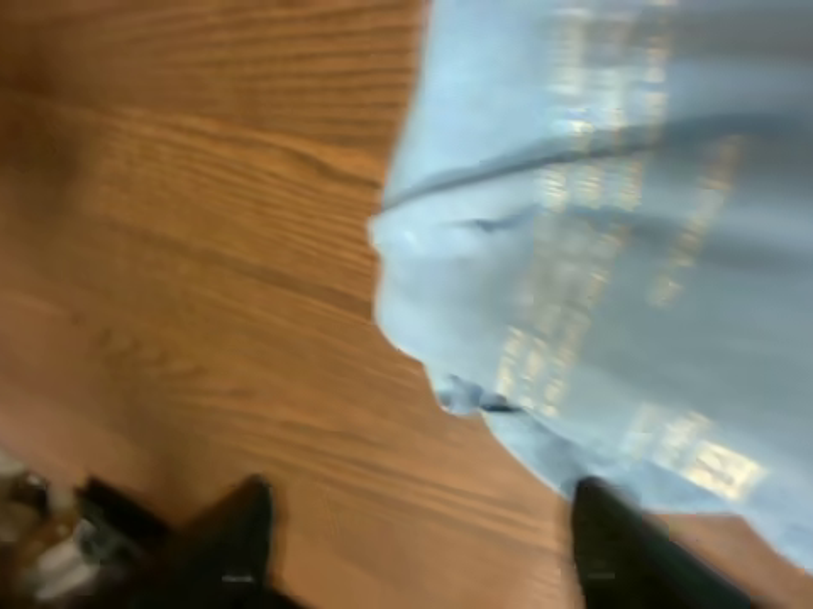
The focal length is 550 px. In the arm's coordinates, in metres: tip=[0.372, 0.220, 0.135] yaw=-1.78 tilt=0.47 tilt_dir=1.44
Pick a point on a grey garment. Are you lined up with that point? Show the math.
Grey garment: pixel (668, 227)
Where the gripper would land: (590, 248)
Offset right in the image ≈ 0.025 m
Offset up in the image ≈ 0.011 m
Image right, in the arm's axes = (cos(yaw), sin(yaw)) = (cos(-1.78), sin(-1.78)) = (-0.208, -0.978)
Image up, in the arm's axes = (-sin(yaw), cos(yaw)) = (0.978, -0.208)
Move = offset right × image right + offset up × image up = 0.025 × (-0.208, -0.978) + 0.011 × (0.978, -0.208) = (0.006, -0.027) m
Goal = tip + move = (0.372, 0.220) + (0.006, -0.027) = (0.378, 0.193) m
Length of the move = √(0.006² + (-0.027)²) = 0.028 m
Lined up (within 0.02 m)? 0.028 ≥ 0.02, so no
